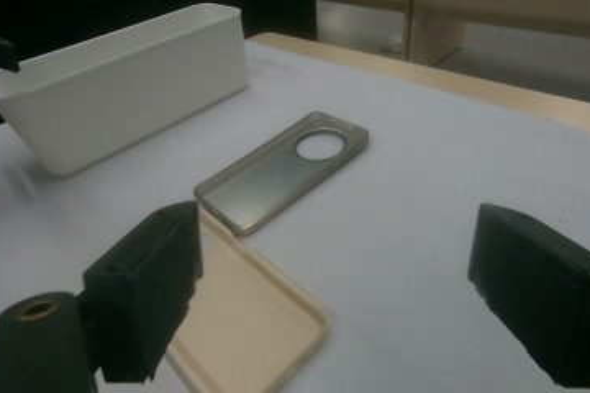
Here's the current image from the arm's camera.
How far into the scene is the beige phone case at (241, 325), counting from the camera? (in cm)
That's 22.6 cm.
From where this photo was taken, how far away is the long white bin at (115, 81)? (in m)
0.359 m.
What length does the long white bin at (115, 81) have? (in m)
Maybe 0.257 m.
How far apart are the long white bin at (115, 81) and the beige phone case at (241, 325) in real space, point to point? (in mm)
Just about 283 mm.
